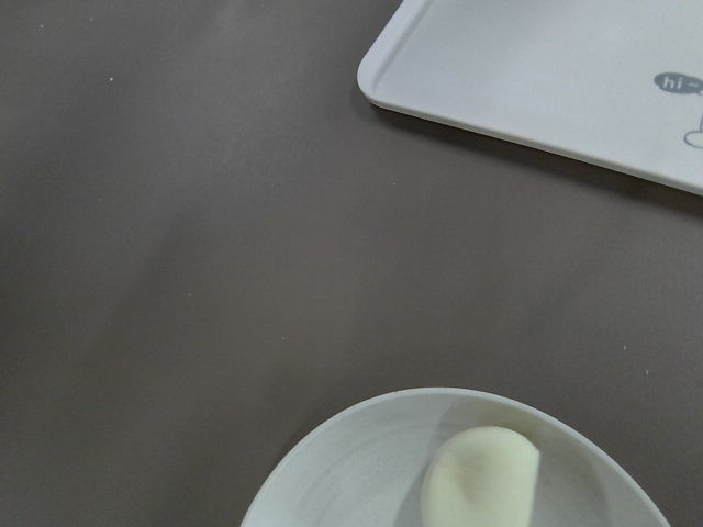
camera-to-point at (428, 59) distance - 14.8 inches.
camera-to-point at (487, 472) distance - 9.1 inches.
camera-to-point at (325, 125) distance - 14.9 inches.
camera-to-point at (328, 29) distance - 16.8 inches.
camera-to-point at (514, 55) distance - 14.0 inches.
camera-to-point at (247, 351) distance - 12.3 inches.
